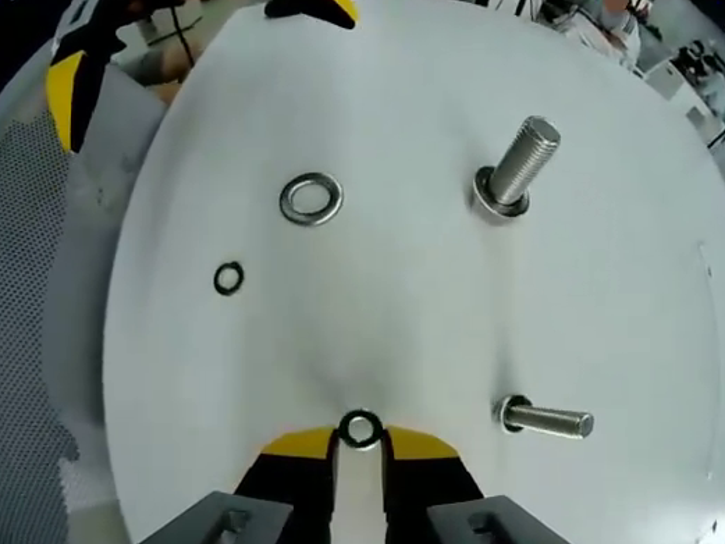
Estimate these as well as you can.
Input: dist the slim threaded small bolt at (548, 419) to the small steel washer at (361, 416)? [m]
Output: 0.08 meters
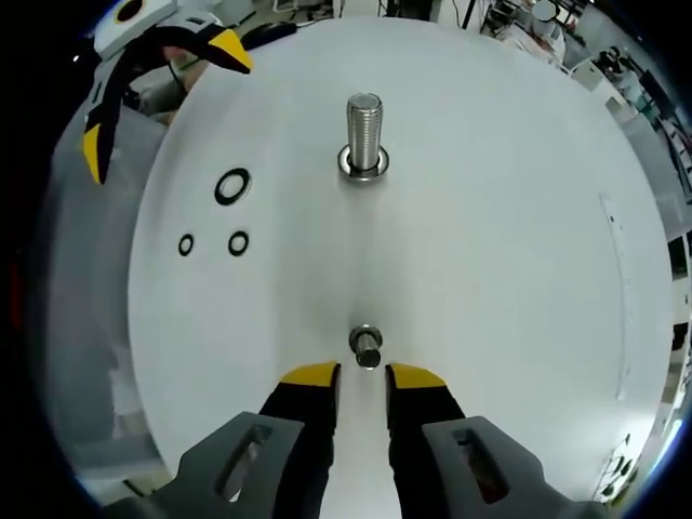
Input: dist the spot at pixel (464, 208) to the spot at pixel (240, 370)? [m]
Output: 0.20 meters
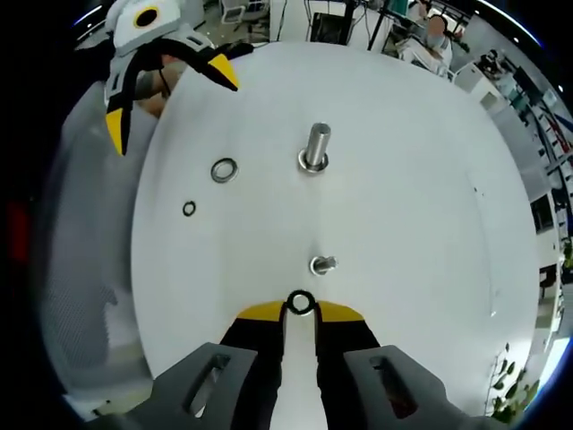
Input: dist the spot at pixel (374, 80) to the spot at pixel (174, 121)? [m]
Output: 0.40 meters
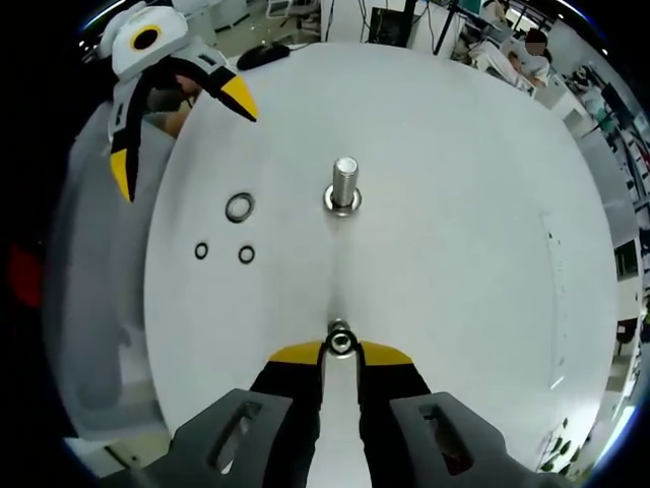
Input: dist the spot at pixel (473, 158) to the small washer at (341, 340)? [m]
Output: 0.28 meters
